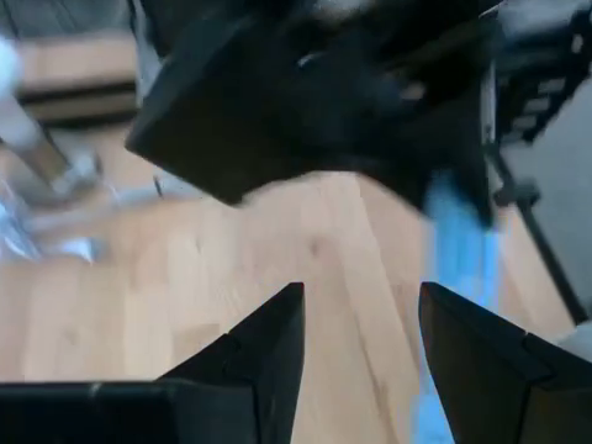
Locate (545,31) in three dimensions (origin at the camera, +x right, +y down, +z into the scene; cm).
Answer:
(39.7, -30.3, 60.4)

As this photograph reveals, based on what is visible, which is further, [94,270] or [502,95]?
[502,95]

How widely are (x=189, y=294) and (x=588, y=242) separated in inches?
59.71

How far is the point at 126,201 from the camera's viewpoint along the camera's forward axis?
489mm

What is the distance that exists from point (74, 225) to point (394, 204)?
375 mm

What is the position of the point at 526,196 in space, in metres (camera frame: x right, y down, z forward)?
(0.288, -0.032, 0.478)

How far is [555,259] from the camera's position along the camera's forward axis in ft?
1.458

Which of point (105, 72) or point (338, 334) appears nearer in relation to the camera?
point (338, 334)

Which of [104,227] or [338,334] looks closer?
[338,334]

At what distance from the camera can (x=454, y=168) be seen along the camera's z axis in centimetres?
14.3

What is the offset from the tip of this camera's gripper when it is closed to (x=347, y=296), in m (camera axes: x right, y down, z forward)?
(0.038, 0.061, 0.322)

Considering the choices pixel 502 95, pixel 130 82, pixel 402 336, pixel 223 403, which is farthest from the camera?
pixel 502 95

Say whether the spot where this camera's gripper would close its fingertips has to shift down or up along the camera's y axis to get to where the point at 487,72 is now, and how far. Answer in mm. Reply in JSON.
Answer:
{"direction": "up", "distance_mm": 66}

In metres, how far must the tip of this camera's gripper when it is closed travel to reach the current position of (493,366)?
0.046

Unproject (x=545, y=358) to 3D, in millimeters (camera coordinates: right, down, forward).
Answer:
(41, 22, 62)

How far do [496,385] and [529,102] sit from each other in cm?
71.2

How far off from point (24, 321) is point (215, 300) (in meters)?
0.193

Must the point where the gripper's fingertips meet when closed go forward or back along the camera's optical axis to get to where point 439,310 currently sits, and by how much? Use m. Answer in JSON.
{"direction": "back", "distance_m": 0.021}

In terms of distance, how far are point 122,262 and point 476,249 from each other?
15.77 inches

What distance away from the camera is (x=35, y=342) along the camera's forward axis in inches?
16.29

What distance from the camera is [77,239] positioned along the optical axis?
0.464 meters

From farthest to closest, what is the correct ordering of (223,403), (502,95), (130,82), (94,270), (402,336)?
(502,95)
(130,82)
(94,270)
(402,336)
(223,403)

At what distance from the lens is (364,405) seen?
0.379 m

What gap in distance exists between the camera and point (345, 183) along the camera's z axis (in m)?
0.500

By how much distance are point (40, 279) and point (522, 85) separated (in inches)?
27.86

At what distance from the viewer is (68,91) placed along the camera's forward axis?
0.557 m

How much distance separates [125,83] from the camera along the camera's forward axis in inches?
22.18
